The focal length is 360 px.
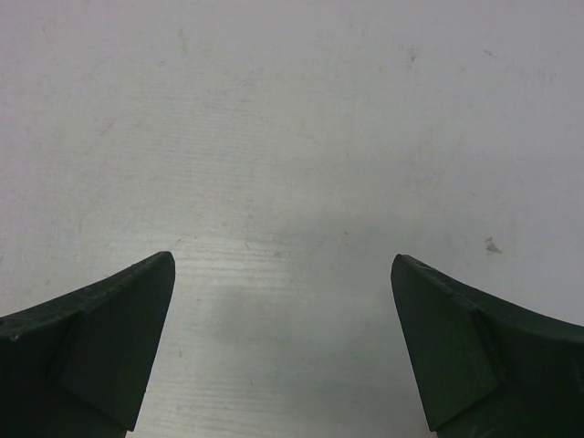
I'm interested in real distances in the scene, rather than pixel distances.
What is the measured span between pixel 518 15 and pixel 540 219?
0.508 feet

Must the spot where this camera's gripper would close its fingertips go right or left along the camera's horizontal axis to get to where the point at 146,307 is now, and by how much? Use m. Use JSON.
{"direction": "left", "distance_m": 0.045}

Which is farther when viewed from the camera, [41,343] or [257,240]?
[257,240]

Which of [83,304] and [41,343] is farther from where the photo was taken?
[83,304]

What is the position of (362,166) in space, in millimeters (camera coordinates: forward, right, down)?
(236, 48, -34)

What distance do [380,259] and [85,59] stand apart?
0.256 metres

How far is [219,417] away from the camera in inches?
7.90

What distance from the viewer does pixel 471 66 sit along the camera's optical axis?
9.93 inches

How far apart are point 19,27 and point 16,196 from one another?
138 millimetres

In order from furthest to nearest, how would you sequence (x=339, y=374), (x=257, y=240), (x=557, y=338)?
(x=257, y=240)
(x=339, y=374)
(x=557, y=338)

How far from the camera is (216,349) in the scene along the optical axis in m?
0.210

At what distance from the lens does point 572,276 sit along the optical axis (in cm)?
21.4

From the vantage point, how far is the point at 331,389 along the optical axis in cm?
20.2

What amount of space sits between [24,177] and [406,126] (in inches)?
10.31

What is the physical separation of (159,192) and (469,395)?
206mm

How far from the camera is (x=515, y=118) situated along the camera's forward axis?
0.791 ft

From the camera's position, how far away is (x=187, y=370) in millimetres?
208

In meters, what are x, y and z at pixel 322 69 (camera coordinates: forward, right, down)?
(0.255, 0.023, -0.105)

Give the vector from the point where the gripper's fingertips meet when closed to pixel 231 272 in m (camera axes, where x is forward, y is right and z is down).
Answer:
(0.072, -0.033, 0.015)

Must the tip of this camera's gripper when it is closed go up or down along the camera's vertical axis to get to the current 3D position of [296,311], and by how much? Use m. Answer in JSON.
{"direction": "down", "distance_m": 0.037}

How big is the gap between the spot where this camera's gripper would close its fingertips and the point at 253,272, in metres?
0.075

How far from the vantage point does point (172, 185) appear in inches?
9.31

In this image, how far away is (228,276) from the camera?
220 mm

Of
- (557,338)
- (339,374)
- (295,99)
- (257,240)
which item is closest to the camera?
(557,338)

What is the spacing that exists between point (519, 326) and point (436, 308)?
0.032m

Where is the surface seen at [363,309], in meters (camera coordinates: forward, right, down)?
(0.213, 0.044, 0.055)

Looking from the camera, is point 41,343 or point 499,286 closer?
point 41,343
